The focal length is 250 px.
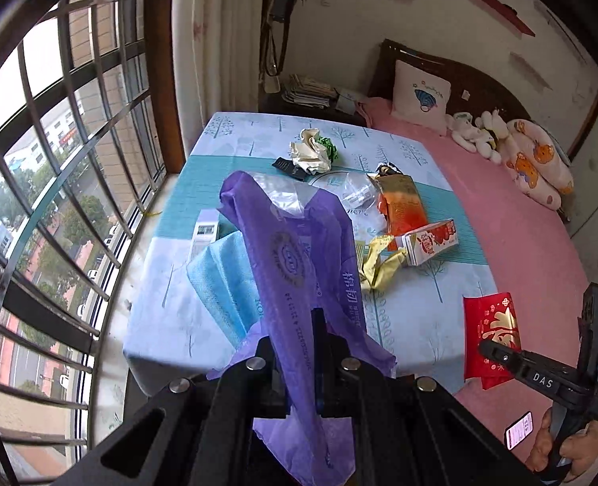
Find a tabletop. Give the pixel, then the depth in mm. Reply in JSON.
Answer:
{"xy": [200, 311], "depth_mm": 296}

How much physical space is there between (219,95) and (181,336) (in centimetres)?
73.4

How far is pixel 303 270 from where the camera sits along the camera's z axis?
0.374ft

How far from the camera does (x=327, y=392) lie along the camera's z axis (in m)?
0.068

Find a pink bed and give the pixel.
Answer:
[537, 243]

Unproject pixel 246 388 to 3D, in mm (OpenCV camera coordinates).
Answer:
(-16, 45, 66)

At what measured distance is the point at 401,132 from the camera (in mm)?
1013

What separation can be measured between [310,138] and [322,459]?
0.472 meters

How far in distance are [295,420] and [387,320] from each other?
279 mm

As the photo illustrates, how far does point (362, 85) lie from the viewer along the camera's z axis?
4.286 ft

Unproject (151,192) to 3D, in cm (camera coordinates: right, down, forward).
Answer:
(-58.2, -20.7, 82.9)

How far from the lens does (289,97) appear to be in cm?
111.0

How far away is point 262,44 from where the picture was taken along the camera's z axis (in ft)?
2.822

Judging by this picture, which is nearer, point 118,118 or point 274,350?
point 274,350

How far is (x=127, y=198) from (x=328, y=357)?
84.5 centimetres

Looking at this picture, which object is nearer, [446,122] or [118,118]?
[118,118]

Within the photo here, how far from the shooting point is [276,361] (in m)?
0.084

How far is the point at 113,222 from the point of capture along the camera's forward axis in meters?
0.595

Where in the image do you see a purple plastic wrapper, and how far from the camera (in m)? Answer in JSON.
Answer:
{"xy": [294, 263], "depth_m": 0.109}

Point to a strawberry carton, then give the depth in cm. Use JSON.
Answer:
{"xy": [430, 241], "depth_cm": 36.6}

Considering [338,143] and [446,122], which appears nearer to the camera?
[338,143]
